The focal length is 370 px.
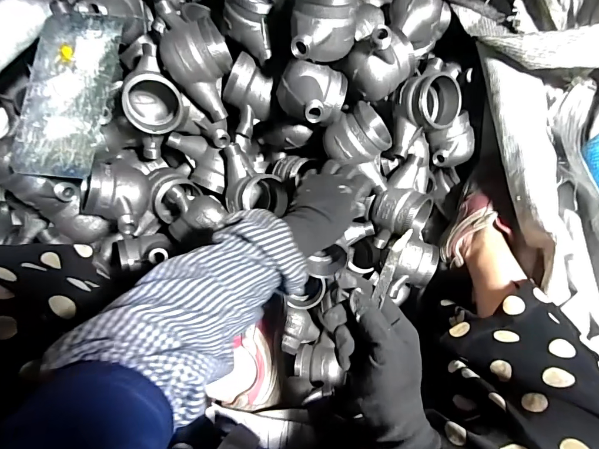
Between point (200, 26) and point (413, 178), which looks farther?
point (413, 178)

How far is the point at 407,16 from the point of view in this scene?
22.66 inches

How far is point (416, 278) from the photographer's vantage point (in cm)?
59.9

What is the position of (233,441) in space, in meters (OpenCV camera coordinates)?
(-0.066, 0.221, 0.368)

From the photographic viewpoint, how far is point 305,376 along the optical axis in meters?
0.609

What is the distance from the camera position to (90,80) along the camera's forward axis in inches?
20.89

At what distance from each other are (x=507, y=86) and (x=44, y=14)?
70.1 cm

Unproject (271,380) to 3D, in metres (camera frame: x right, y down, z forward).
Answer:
(-0.038, 0.225, 0.521)

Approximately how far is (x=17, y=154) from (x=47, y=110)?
7.1 centimetres

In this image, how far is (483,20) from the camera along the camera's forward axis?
612 millimetres

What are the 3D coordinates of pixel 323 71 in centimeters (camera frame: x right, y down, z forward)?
(3.3, -20.5, 50.4)

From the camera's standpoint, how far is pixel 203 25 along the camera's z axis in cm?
50.8

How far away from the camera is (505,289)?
472mm

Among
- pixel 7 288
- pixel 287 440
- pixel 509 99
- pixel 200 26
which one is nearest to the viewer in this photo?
pixel 7 288

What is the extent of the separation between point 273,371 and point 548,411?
0.341 metres

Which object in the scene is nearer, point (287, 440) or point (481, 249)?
point (287, 440)

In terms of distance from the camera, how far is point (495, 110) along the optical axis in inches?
23.01

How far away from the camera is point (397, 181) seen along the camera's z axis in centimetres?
58.8

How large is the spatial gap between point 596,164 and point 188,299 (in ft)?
1.852

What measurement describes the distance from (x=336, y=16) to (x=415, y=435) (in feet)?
1.499

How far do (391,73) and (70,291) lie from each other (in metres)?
0.469

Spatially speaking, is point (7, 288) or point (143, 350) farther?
point (7, 288)

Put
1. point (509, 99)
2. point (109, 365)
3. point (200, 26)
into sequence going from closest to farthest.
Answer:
1. point (109, 365)
2. point (200, 26)
3. point (509, 99)
